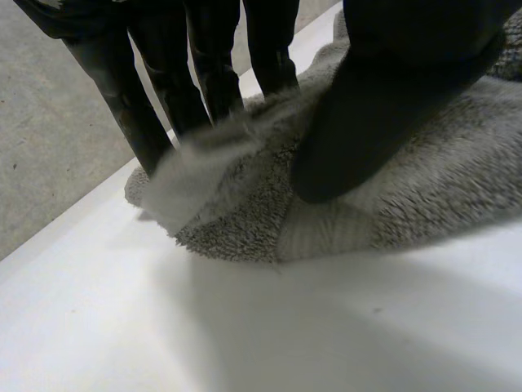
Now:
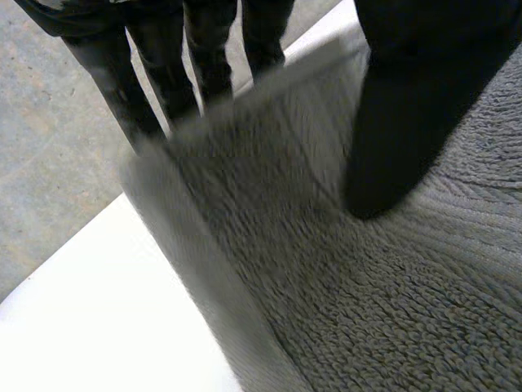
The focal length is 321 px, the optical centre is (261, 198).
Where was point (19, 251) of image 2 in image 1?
out of view
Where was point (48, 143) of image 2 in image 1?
out of view
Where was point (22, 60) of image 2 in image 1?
out of view
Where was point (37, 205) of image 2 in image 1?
out of view
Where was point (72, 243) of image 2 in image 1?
out of view
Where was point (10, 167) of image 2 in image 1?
out of view
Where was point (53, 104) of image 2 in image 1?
out of view
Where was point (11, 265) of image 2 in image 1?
out of view
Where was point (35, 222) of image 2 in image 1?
out of view
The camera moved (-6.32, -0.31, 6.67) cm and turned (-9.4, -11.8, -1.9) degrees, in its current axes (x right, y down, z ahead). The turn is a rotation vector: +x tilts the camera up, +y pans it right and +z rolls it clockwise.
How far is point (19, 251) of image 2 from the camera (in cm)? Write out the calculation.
In image 1: out of view, so can't triangulate
Depth ≈ 47.9 cm
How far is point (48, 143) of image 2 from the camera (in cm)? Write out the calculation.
In image 1: out of view, so can't triangulate
Depth ≈ 45.7 cm
